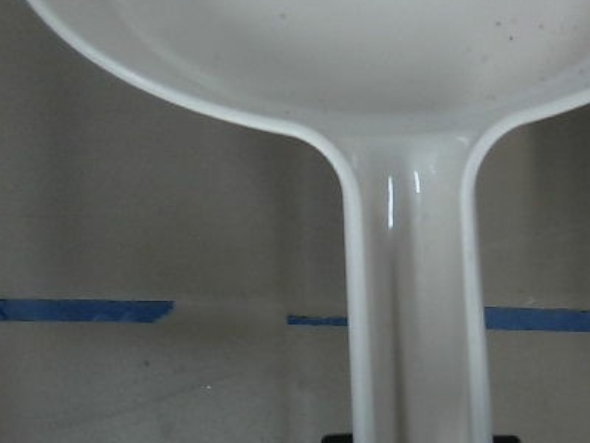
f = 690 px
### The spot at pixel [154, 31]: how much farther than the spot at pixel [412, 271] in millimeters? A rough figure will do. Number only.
66

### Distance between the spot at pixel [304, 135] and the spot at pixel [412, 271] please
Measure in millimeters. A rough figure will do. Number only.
40

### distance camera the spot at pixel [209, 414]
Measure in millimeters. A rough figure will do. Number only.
320

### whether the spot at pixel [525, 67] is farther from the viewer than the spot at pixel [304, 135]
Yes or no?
yes

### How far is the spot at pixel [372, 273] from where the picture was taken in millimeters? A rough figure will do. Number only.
152

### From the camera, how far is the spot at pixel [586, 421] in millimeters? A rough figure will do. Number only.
295

